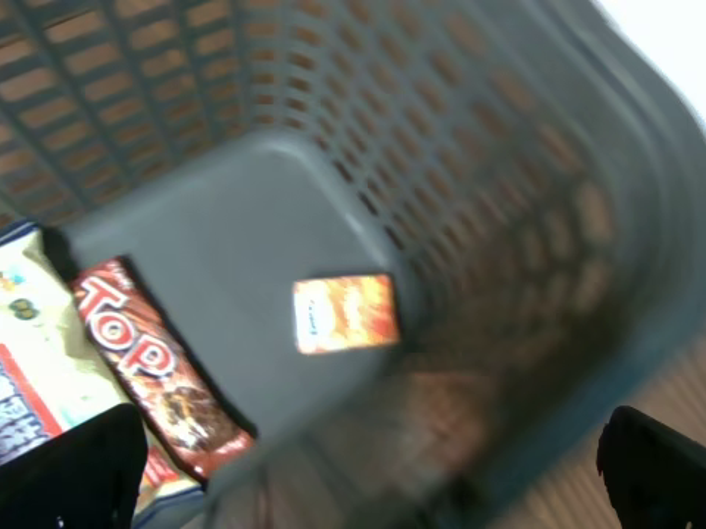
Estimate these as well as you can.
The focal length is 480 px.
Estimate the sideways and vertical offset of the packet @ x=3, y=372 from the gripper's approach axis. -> left by 0.231 m and down by 0.120 m
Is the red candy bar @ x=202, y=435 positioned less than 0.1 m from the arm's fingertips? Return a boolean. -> false
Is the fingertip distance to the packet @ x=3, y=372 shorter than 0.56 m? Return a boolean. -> true
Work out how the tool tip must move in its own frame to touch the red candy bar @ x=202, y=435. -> left by 0.117 m, down by 0.180 m and forward by 0.174 m
